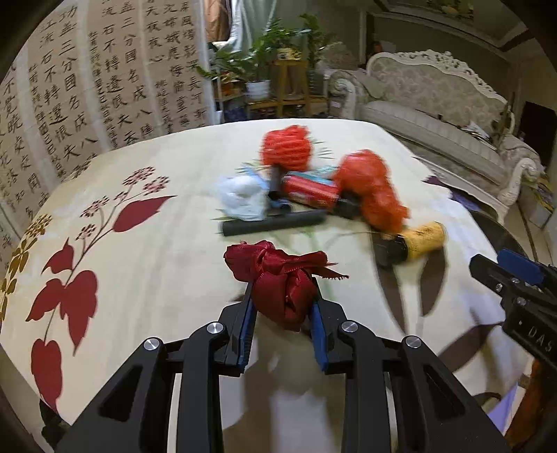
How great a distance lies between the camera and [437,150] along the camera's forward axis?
115.9cm

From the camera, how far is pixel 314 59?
107.3 cm

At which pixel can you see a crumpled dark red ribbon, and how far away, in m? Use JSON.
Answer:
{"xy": [283, 275], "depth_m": 0.103}

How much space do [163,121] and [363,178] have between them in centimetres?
108.3

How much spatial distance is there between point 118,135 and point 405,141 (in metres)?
1.816

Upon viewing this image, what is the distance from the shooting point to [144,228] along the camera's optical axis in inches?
7.32

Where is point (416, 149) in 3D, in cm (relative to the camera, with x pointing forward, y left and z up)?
(128.6, -101.6, 63.8)

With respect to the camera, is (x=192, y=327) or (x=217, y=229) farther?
(x=217, y=229)

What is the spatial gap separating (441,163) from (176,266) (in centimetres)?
173.7

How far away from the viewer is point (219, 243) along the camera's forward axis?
0.171 m

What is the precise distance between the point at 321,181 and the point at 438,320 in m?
0.168

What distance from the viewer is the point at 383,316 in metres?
0.123

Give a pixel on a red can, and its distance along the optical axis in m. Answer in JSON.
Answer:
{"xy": [310, 190], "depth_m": 0.188}

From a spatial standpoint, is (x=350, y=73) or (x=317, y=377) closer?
(x=317, y=377)

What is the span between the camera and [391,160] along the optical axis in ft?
0.896

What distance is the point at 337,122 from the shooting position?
39.7 cm

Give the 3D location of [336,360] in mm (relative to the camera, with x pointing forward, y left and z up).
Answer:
(64, -19, -45)

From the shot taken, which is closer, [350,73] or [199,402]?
[199,402]

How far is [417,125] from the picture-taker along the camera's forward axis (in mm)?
1154
